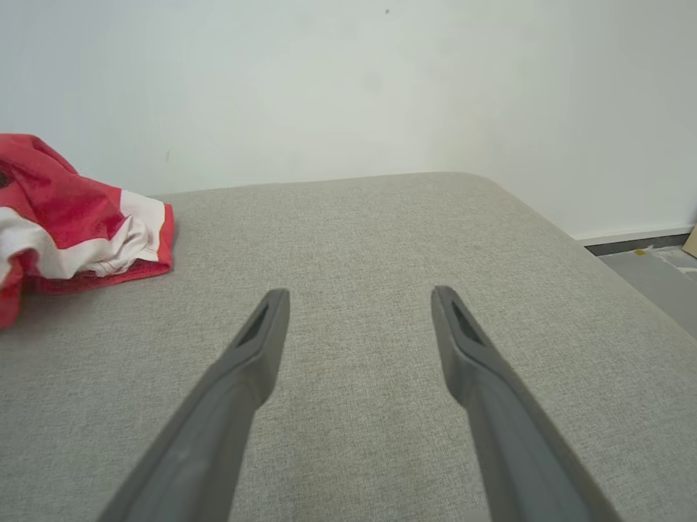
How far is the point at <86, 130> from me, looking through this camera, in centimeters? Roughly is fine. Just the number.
61
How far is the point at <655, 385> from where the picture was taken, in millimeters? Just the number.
214
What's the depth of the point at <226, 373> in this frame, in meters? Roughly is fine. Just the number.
0.08
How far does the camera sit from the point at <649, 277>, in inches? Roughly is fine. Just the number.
34
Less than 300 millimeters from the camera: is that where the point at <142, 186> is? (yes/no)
No
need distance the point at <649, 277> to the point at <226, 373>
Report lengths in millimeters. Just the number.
1119
